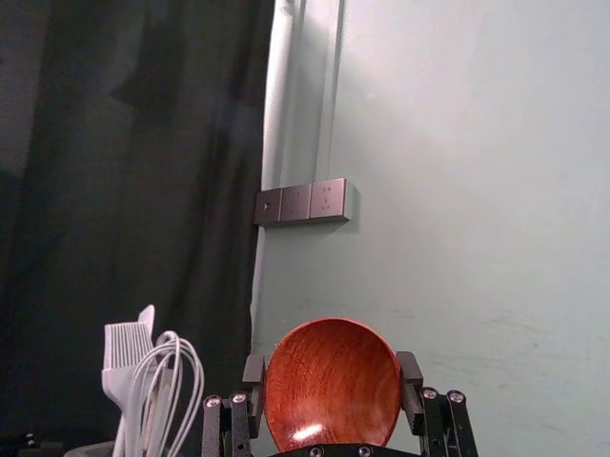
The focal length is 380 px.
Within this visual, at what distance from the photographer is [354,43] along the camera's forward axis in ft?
3.08

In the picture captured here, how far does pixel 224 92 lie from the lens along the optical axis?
0.97 m

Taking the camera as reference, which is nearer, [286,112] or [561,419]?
[561,419]

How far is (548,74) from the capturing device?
654 mm

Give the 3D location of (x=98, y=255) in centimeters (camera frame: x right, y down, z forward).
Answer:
(-42.9, 5.5, 77.8)

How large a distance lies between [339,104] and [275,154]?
214 mm

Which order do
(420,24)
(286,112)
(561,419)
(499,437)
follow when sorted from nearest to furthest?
(561,419) < (499,437) < (420,24) < (286,112)

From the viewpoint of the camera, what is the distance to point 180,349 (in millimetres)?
248

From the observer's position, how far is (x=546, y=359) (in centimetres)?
57.3

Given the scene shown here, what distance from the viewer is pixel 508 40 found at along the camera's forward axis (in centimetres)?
70.8

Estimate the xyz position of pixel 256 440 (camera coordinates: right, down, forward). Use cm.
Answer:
(-10.9, 48.4, 85.4)

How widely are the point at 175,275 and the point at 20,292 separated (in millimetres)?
289

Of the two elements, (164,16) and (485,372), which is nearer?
(485,372)

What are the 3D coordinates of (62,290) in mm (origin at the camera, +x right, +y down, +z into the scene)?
(-478, 122, 736)

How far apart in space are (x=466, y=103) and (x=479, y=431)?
594 millimetres

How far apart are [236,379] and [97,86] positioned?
715 mm

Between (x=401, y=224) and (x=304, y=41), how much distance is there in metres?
0.63

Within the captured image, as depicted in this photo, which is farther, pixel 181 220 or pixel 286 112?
pixel 286 112

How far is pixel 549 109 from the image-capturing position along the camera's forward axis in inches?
25.31

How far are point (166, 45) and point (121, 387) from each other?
86.8 cm

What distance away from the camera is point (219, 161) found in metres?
0.95

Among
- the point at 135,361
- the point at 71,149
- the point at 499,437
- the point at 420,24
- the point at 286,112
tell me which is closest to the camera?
the point at 135,361

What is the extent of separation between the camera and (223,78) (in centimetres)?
97.5
